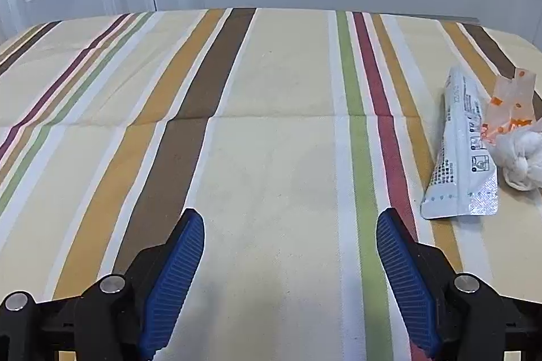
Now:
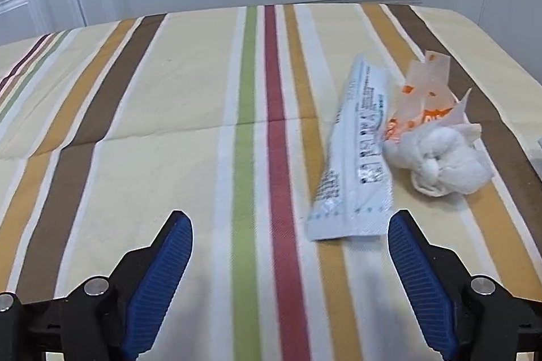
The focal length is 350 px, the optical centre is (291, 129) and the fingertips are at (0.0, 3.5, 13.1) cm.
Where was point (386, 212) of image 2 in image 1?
[493, 196]
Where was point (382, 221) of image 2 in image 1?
[489, 203]
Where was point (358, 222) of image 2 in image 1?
[470, 204]
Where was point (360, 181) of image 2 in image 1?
[471, 170]
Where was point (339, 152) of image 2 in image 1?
[452, 144]
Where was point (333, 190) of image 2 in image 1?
[448, 176]
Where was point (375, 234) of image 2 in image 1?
[481, 215]
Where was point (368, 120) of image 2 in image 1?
[473, 121]
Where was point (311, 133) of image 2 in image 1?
[416, 130]
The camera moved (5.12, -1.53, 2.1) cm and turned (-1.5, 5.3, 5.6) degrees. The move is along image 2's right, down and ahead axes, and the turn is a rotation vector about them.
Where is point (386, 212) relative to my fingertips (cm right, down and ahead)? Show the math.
In image 1: (493, 196)
Lens distortion: too large to triangulate
Depth by eye ≈ 14.9 cm
Right of the camera ≈ 4.2 cm
Down from the camera ≈ 3.7 cm
From the fingertips = (right, down, depth) − fingertips = (4.2, 3.7, 14.9) − (0.0, 3.5, 13.1) = (4.2, 0.2, 1.8) cm
Between the fingers? no
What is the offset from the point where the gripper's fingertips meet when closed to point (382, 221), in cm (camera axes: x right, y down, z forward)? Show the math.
In image 1: (489, 203)
Lens distortion: too large to triangulate
Depth by eye ≈ 14.8 cm
Right of the camera ≈ 4.0 cm
Down from the camera ≈ 4.1 cm
From the fingertips = (right, down, depth) − fingertips = (4.0, 4.1, 14.8) − (0.0, 3.5, 13.1) = (4.0, 0.6, 1.7) cm
Between the fingers? maybe
